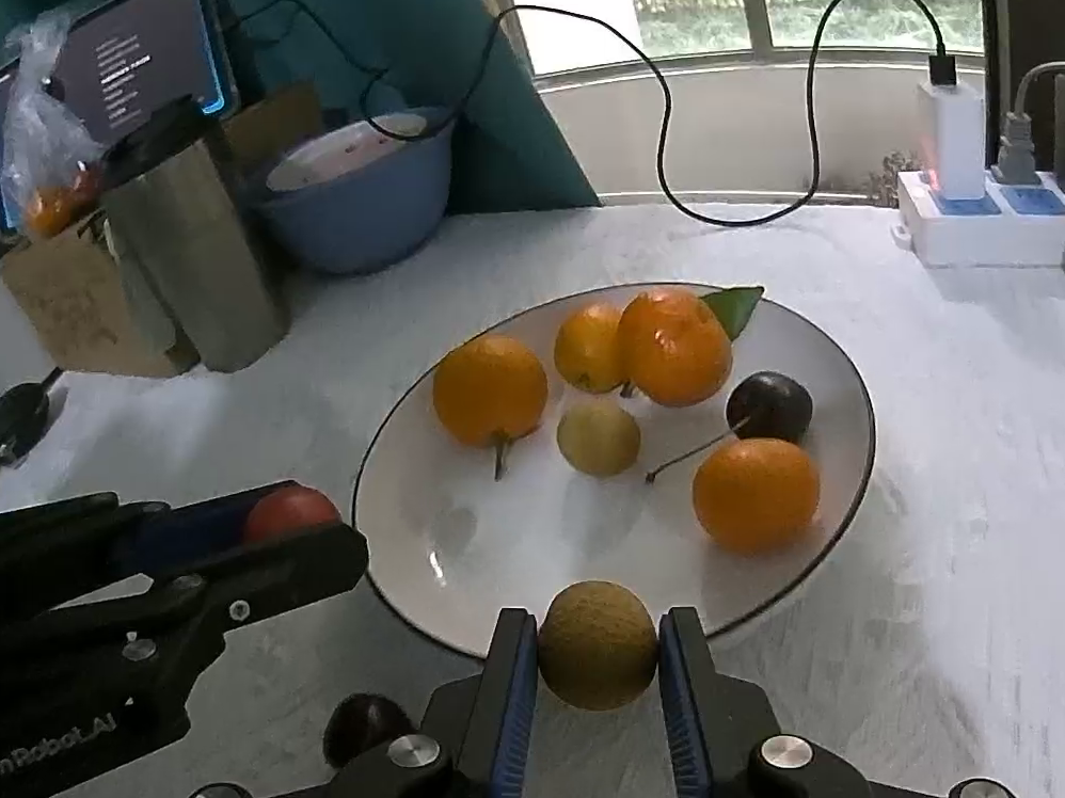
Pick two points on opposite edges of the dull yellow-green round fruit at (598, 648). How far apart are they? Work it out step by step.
Physical size ≈ 2.5 cm
Edge pixels: (598, 580), (598, 712)
Apparent size = 712 − 580 = 132 px
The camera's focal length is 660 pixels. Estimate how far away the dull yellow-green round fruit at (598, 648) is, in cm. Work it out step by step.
Depth = focal length × physical size / apparent size = 660 × 2.5 / 132 = 12.5 cm
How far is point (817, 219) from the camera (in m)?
0.348
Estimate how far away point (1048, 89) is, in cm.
25.9
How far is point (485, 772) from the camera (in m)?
0.075
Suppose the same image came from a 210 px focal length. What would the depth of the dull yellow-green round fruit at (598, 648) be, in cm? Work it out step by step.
Depth = focal length × physical size / apparent size = 210 × 2.5 / 132 = 4.0 cm
